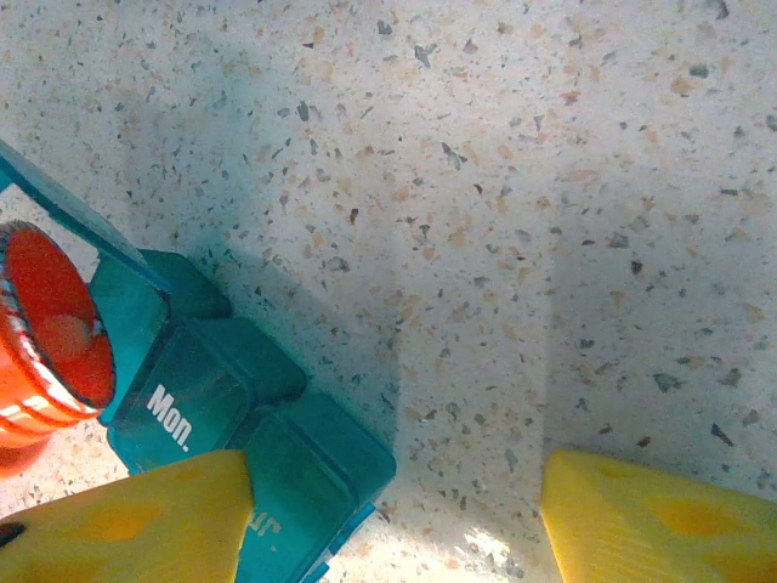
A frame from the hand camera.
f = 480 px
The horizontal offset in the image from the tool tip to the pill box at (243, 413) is 32 mm to the left.
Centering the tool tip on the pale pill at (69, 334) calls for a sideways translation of 61 mm to the left.
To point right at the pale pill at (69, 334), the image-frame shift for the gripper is up.
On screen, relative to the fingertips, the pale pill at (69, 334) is higher.
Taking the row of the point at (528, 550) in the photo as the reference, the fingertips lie above it.
